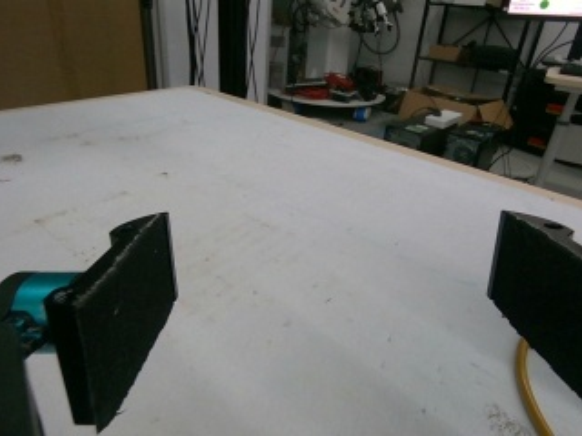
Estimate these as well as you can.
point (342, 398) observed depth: 7.1 inches
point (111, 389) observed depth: 2.7 inches
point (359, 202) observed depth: 14.0 inches
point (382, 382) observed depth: 7.4 inches
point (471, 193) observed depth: 15.3 inches
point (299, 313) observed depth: 8.9 inches
